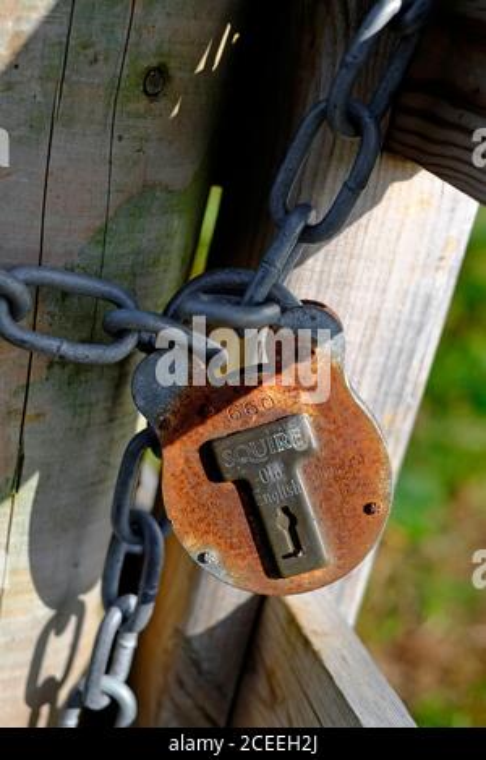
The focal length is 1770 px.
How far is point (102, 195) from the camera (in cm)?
48.5
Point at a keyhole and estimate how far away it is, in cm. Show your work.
Pixel: (289, 532)
Endpoints: (284, 508), (295, 556)
Apparent size = sqrt((295 - 284)^2 + (556 - 508)^2) = 49 px
Real size: about 1.4 cm
Depth = focal length * real size / apparent size = 1770 * 1.4 / 49 = 50.6 cm
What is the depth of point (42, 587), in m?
0.554
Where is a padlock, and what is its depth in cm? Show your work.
Pixel: (272, 469)
Endpoints: (159, 352), (344, 572)
Apparent size = sqrt((344 - 159)^2 + (572 - 352)^2) = 287 px
Real size: about 7.9 cm
Depth = focal length * real size / apparent size = 1770 * 7.9 / 287 = 48.7 cm
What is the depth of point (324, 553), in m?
0.495
